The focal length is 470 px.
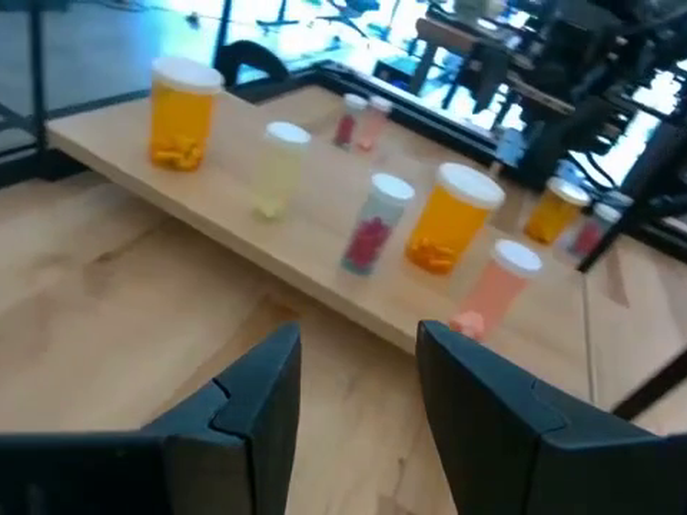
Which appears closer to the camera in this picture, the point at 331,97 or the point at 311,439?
the point at 311,439

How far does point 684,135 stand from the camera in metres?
0.373

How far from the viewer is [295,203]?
335 mm

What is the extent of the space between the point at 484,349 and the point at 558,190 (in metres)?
0.478

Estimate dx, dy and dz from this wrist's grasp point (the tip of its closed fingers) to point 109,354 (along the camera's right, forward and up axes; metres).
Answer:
(-0.129, 0.130, -0.032)

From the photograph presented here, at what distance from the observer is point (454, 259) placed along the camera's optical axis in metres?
0.324

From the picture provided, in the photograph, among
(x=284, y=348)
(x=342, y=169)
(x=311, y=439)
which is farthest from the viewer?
(x=342, y=169)

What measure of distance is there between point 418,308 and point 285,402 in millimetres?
217

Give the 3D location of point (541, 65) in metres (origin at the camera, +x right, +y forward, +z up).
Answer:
(0.211, 0.508, 0.206)

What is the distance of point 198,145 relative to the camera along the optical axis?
1.041 ft

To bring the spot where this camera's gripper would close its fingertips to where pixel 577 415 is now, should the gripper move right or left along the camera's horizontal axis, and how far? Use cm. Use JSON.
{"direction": "right", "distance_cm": 2.8}

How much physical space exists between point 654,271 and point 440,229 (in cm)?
43.7

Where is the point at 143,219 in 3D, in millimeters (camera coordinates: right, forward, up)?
(-148, 335, 28)

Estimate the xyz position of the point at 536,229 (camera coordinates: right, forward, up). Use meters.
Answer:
(0.221, 0.547, 0.032)

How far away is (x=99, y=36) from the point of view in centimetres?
286.7

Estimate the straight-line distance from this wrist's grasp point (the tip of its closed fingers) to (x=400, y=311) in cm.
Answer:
17.4

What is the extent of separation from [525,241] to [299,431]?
0.387 meters

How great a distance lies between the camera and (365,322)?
0.900 ft

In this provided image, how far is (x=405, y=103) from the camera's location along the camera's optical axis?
0.772 meters

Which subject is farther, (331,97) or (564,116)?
(331,97)

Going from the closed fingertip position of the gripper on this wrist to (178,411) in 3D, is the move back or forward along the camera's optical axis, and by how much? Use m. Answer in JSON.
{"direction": "back", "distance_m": 0.046}

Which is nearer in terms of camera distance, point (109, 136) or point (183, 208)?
point (183, 208)

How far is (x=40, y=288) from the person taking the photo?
257 mm

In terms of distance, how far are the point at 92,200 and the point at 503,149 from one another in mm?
577

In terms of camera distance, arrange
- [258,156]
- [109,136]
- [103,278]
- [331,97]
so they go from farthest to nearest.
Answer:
[331,97]
[258,156]
[109,136]
[103,278]

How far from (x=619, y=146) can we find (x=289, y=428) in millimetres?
535

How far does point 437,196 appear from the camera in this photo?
30.7cm
